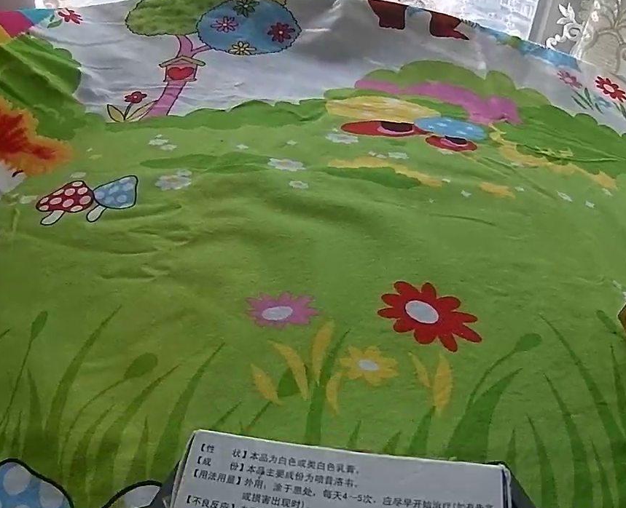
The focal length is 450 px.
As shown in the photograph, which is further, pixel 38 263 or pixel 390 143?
pixel 390 143

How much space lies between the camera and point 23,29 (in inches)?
11.99

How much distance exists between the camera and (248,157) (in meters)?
0.260

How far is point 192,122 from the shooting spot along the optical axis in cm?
30.2

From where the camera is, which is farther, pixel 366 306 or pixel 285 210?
pixel 285 210

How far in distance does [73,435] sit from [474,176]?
9.91 inches

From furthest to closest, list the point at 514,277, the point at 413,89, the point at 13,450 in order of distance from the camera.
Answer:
the point at 413,89
the point at 514,277
the point at 13,450

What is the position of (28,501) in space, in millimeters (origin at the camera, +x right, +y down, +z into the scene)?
(-91, 71, 104)

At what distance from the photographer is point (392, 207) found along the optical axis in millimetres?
228

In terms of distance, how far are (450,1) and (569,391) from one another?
0.458 metres

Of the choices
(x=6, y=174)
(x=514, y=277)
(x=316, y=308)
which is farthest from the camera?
(x=6, y=174)

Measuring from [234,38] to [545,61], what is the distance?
32.1 centimetres

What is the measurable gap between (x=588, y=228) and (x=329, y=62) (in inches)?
10.73

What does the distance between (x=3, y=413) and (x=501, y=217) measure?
0.252 m

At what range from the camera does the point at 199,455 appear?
0.088 metres

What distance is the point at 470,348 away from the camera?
0.161 m

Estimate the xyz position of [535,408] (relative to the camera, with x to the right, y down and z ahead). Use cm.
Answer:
(8.1, 5.3, 14.1)

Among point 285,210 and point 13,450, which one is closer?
point 13,450

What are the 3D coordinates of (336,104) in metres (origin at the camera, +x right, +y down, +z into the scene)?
(0.016, -0.117, 0.336)

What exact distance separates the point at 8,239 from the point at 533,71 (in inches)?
18.58

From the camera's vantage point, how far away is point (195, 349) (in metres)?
0.153

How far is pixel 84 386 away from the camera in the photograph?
13.9cm

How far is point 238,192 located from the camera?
0.231 metres
